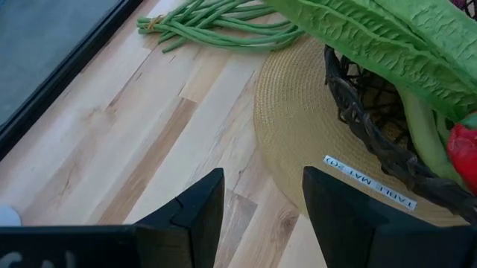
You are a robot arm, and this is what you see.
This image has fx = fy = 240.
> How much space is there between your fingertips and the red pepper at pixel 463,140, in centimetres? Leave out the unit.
15.6
